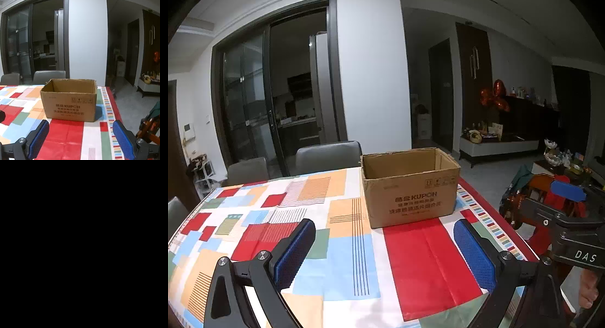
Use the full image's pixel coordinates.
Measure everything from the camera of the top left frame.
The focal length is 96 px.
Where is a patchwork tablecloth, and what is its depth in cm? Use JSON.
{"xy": [64, 145], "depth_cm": 31.4}
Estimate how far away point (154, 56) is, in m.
1.810
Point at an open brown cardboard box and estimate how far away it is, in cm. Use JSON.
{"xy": [69, 106], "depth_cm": 39.0}
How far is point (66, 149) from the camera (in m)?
0.297
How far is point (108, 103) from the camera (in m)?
0.569
